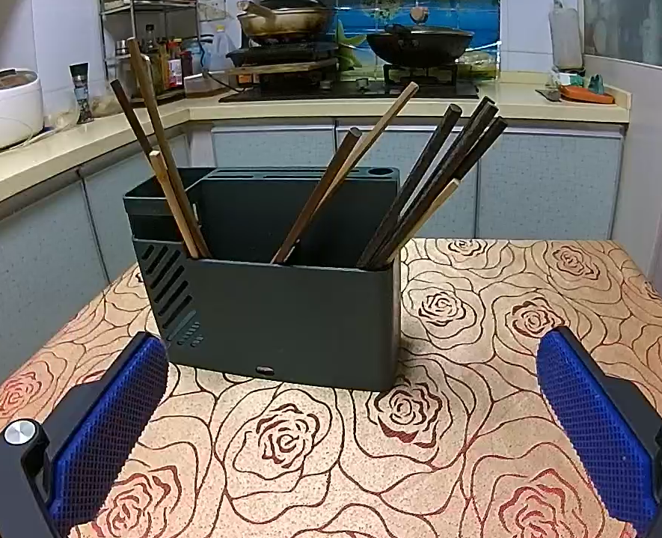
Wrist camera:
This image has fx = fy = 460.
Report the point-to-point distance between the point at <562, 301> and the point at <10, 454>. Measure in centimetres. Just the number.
48.6
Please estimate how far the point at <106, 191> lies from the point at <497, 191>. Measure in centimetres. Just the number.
95.3
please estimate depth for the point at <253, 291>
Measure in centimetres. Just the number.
34.2
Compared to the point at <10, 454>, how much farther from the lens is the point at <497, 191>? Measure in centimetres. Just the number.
104.6
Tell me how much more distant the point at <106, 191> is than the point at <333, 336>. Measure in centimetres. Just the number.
61.7
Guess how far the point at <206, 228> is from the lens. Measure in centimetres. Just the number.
37.2
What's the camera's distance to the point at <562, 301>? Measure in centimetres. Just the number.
44.5
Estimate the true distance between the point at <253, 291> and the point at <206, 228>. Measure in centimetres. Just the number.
7.4
